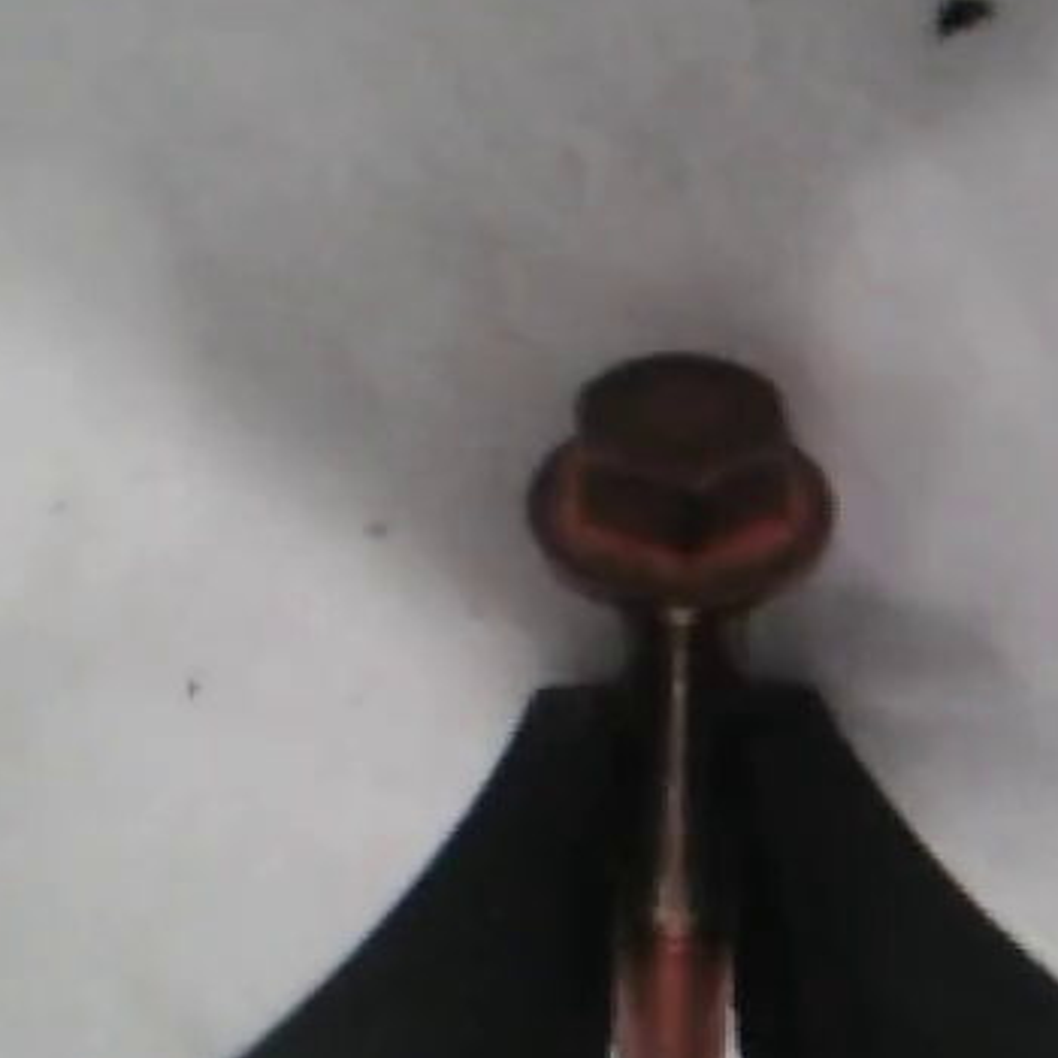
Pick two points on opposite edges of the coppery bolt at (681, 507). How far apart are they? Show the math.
True size ≈ 1.8 cm
Edges: (681, 355), (681, 606)
Size in pixels = 606 - 355 = 251 px
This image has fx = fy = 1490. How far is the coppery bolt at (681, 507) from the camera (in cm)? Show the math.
Distance = focal length × true size / size in pixels = 1490 × 1.8 / 251 = 10.7 cm
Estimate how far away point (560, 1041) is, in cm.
7.5
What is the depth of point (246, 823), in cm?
14.0
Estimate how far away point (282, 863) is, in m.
0.141
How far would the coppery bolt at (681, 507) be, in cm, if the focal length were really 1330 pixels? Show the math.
Distance = focal length × true size / size in pixels = 1330 × 1.8 / 251 = 9.5 cm
